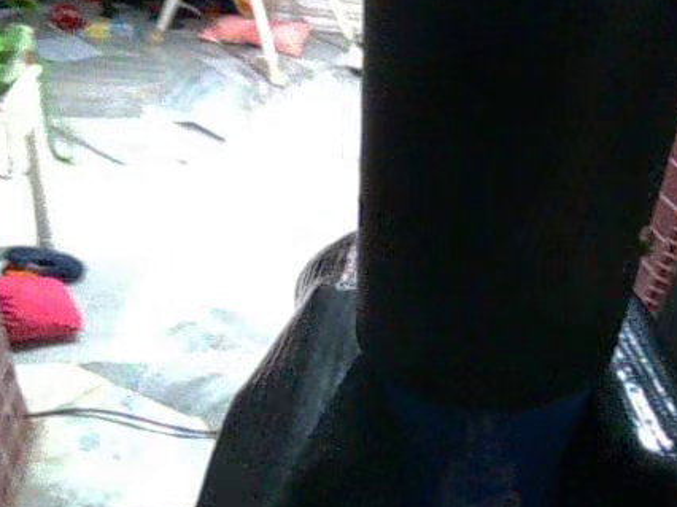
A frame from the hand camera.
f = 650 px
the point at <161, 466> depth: 96.8 cm
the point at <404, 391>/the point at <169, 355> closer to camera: the point at <404, 391>
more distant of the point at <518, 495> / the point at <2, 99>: the point at <2, 99>
